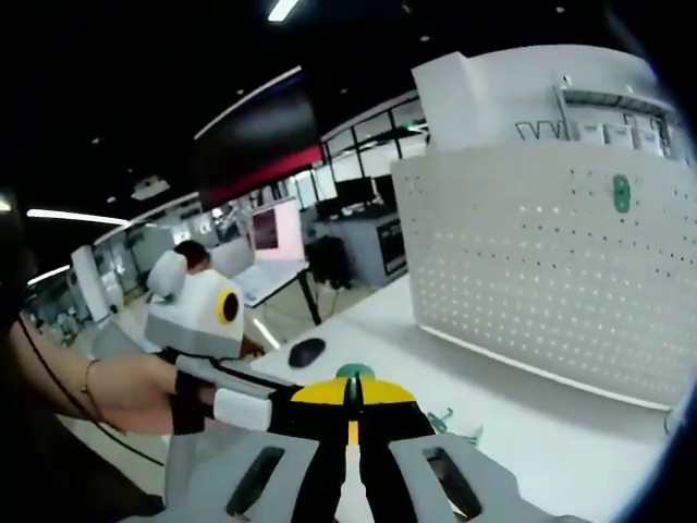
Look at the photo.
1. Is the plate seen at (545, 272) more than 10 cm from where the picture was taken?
Yes
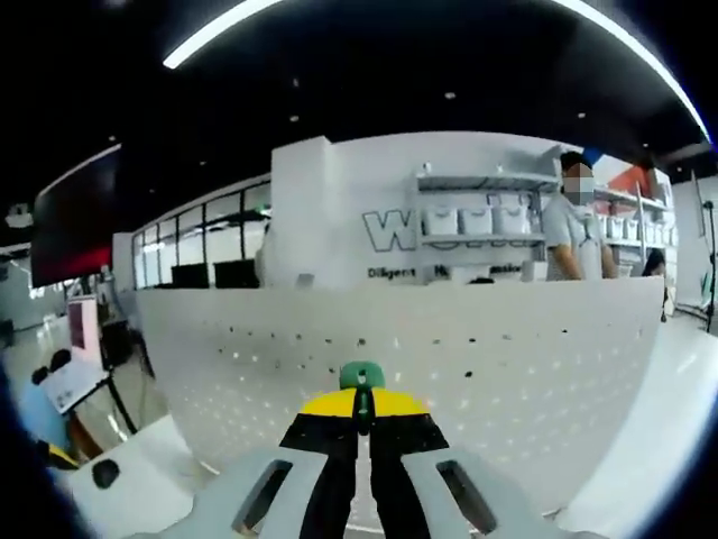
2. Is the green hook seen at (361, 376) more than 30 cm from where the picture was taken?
No
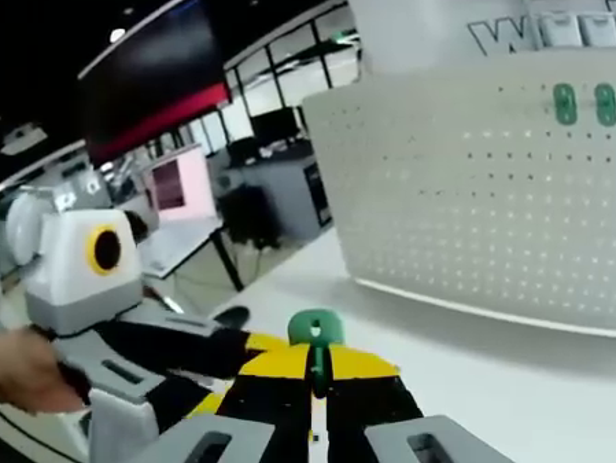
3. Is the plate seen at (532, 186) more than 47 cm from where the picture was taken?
No
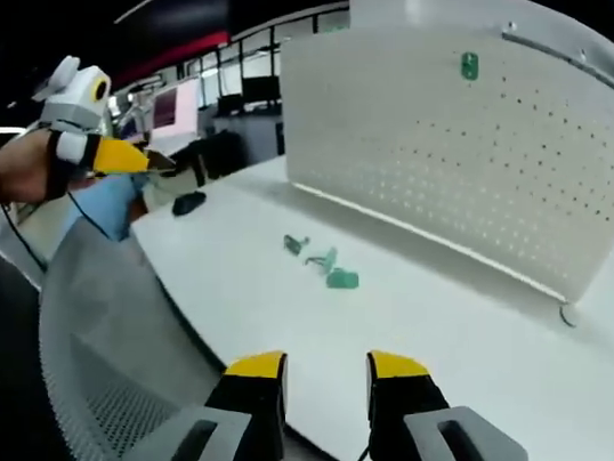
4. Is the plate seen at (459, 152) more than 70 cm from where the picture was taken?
No
